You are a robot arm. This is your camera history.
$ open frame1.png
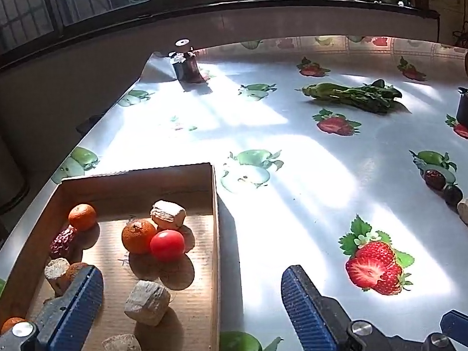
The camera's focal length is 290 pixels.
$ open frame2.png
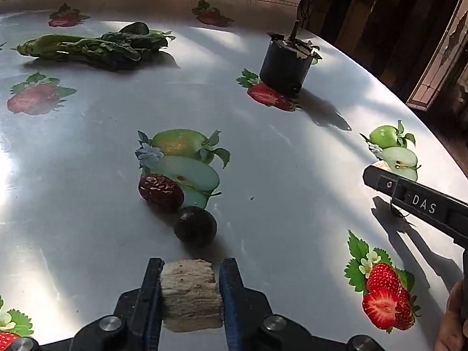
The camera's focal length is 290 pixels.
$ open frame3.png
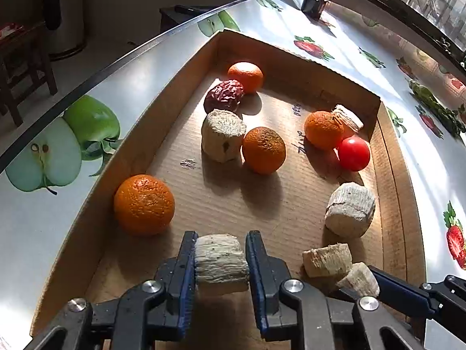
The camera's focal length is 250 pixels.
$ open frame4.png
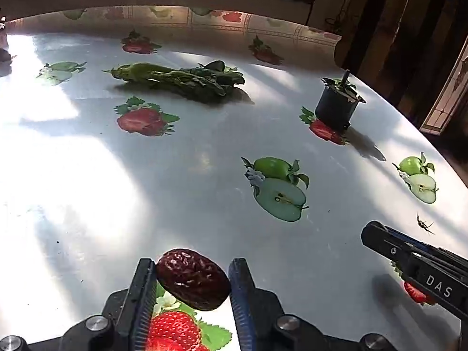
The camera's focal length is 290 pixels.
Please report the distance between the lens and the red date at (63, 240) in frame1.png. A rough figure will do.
About 11 inches
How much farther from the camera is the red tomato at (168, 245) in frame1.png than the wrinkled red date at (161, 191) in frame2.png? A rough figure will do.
3 inches
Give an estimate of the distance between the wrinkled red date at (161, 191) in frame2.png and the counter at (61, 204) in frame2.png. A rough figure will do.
About 3 inches
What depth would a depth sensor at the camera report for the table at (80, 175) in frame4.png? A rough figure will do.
About 10 inches
